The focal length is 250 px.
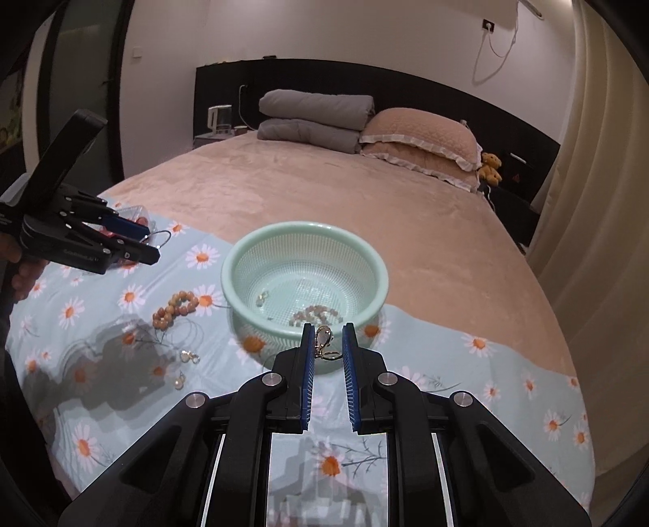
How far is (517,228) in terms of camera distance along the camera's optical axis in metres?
1.232

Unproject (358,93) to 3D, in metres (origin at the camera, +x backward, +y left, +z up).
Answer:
(-1.358, -0.233, 1.185)

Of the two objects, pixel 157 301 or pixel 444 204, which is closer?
pixel 157 301

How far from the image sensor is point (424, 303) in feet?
1.290

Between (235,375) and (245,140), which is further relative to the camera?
(245,140)

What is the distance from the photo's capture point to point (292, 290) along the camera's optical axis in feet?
1.243

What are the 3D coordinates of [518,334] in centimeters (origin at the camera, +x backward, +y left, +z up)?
(-36.2, -37.7, -12.5)

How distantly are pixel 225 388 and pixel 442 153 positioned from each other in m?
1.334

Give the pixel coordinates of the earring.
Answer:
[324,343]

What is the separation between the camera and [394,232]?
573 millimetres

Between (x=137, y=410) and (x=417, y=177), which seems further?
(x=417, y=177)

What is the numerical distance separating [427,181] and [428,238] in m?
0.627

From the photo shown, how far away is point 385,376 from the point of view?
0.257ft

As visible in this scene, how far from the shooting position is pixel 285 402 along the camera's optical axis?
0.070m

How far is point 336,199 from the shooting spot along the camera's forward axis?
0.675 meters

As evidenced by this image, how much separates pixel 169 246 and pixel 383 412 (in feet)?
1.545

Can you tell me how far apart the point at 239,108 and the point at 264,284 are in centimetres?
190.5

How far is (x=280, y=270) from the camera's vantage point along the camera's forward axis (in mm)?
401
